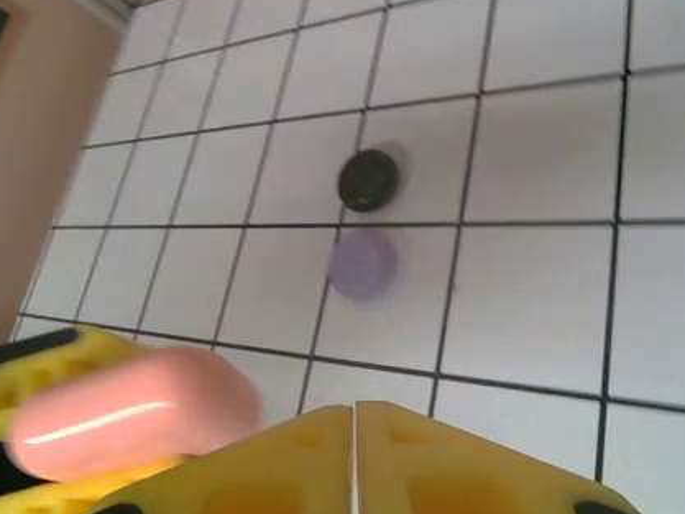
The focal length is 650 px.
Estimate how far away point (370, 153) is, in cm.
48.1
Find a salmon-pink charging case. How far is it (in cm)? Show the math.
Pixel: (165, 404)
Endpoints: (9, 436), (254, 387)
Apparent span = √((254 − 9)² + (436 − 387)²) = 250 px
Physical span ≈ 6.1 cm
Distance from the camera = focal length × physical span / apparent span = 650 × 6.1 / 250 = 15.9 cm
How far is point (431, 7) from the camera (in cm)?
53.0
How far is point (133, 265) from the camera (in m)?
0.62
